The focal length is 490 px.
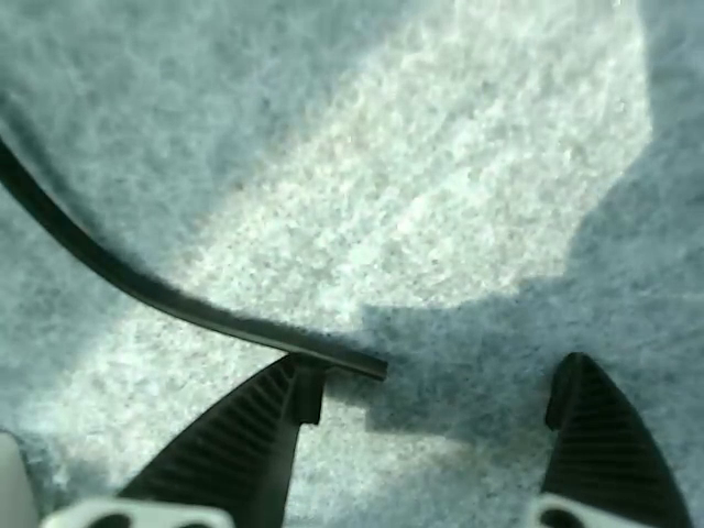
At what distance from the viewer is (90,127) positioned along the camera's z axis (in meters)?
0.088

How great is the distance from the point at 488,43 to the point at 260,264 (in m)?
0.058

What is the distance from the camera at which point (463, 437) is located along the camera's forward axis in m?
0.123

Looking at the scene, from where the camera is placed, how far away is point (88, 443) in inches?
4.90

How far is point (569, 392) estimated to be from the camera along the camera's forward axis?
0.101 meters

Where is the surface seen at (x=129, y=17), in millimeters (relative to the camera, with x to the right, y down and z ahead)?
(-38, -40, 79)

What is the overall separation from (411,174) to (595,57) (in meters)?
0.035

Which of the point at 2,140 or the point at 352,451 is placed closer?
the point at 2,140

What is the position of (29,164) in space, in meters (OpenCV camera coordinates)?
(-0.061, -0.018, 0.091)

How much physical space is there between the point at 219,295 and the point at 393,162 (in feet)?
0.150

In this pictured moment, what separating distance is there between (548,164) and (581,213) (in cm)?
1.2

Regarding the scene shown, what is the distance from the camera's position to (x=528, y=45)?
8.1 cm

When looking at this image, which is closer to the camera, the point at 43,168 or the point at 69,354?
the point at 43,168

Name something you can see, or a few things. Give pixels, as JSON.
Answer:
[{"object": "black cord", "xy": [166, 298]}]

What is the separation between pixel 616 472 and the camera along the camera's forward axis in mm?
82

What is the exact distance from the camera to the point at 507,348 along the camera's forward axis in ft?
0.358

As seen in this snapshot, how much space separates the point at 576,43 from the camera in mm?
80
